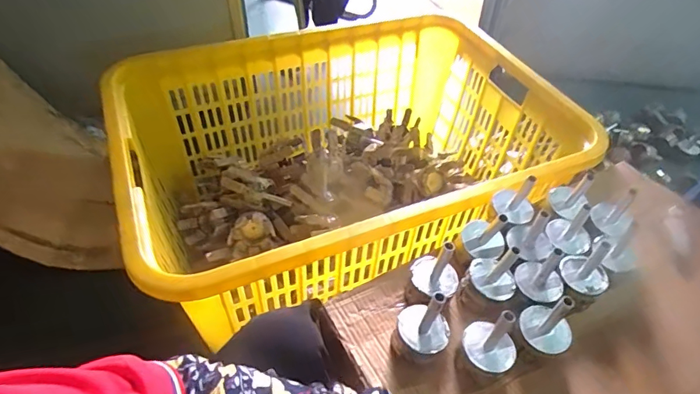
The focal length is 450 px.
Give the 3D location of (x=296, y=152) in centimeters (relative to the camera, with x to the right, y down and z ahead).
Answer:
(-12.6, -10.5, 107.2)

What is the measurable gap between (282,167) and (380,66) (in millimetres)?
352

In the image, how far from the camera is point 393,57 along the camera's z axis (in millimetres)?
1093

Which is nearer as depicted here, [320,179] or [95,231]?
[320,179]

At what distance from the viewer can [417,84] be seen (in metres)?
1.172

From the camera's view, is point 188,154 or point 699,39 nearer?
point 188,154

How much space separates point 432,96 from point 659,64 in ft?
3.366

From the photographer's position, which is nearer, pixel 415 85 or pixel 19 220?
pixel 19 220

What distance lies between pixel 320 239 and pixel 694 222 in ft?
1.895

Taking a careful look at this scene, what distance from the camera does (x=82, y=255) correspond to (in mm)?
991

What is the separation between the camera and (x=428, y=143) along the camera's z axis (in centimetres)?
127.4

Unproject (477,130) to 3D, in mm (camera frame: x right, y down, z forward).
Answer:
(317, -165, 1102)

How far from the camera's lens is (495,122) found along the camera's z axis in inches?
41.51

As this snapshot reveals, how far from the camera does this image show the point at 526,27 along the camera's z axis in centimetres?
152.5

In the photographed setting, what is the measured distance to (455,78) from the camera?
1168 millimetres

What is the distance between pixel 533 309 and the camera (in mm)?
551

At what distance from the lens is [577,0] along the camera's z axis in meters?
1.503

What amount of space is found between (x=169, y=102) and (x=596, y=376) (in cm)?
88.8

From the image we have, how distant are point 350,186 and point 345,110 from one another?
0.262 m

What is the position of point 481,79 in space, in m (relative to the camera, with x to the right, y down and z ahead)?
(0.305, -0.271, 1.028)

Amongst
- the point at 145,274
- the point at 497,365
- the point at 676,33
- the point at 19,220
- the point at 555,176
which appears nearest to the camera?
the point at 497,365

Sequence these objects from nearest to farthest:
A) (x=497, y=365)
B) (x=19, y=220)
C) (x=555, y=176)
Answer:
1. (x=497, y=365)
2. (x=555, y=176)
3. (x=19, y=220)

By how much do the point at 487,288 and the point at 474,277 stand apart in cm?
2.1
